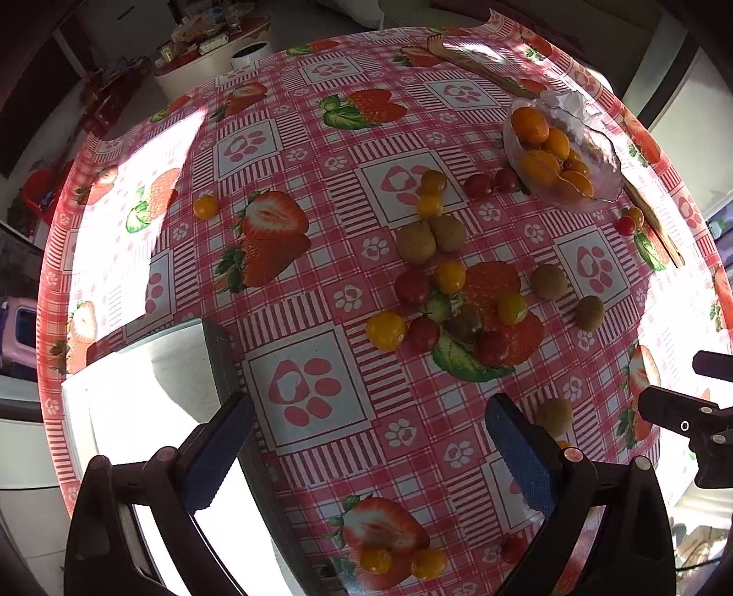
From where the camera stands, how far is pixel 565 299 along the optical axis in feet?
0.592

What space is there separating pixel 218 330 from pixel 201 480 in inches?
4.90

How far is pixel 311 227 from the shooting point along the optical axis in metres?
0.205

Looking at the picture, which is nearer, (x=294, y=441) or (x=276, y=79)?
(x=294, y=441)

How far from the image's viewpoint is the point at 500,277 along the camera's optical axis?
18.8 cm

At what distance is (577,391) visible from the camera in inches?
6.39

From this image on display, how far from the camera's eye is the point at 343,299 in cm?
18.9

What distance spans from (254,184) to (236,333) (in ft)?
0.433

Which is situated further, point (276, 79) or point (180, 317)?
point (276, 79)

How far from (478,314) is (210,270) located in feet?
0.661

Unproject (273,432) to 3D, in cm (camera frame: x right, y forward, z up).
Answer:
(-6.4, 16.8, -7.9)

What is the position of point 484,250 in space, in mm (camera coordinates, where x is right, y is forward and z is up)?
(85, 193, 46)

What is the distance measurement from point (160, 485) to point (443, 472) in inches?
6.28

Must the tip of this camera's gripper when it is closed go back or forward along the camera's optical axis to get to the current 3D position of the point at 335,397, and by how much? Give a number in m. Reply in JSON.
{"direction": "forward", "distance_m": 0.042}

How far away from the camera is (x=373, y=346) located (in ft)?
0.590

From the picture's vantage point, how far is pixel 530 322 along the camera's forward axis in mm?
178

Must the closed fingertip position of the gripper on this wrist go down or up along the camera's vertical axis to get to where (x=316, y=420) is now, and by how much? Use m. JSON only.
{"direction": "down", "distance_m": 0.034}

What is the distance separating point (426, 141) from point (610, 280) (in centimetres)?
21.1

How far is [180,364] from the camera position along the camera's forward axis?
0.178 m

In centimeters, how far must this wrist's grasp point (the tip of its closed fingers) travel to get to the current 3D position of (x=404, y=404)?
5.0

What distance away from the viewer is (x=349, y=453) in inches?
6.42

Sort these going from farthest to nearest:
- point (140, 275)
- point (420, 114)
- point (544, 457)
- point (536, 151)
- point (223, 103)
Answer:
point (223, 103), point (420, 114), point (140, 275), point (536, 151), point (544, 457)

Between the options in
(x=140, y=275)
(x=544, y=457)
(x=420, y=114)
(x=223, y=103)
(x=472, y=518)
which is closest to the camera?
(x=544, y=457)

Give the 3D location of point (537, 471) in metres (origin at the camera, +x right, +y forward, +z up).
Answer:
(0.049, 0.062, -0.046)

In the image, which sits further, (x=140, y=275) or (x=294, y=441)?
(x=140, y=275)

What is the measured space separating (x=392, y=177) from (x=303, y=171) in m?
0.078

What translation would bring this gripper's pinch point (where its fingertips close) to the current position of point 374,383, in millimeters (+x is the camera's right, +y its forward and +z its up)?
(3, 43, -9)
